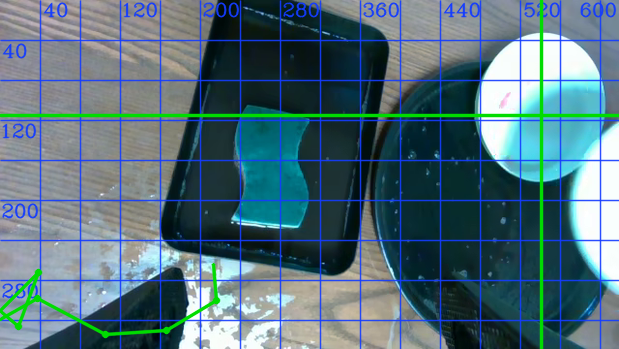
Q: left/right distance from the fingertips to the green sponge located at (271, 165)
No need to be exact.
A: Left by 41 millimetres.
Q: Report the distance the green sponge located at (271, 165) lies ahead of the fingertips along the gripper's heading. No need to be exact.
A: 215 millimetres.
